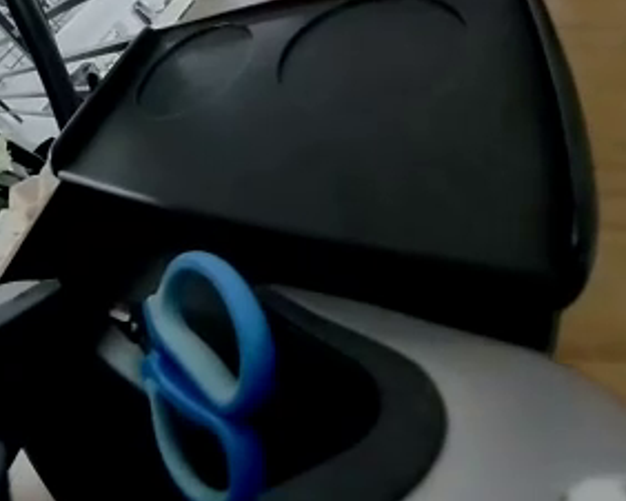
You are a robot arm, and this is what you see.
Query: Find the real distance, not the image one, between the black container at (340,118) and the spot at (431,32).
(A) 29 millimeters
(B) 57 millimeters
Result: (B) 57 millimeters
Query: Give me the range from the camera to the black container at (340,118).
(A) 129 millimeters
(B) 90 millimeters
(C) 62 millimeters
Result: (A) 129 millimeters
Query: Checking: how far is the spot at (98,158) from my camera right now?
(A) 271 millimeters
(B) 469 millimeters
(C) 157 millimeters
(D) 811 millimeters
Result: (C) 157 millimeters
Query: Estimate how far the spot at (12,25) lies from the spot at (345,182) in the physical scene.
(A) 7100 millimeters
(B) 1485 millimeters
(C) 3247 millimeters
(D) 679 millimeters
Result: (B) 1485 millimeters
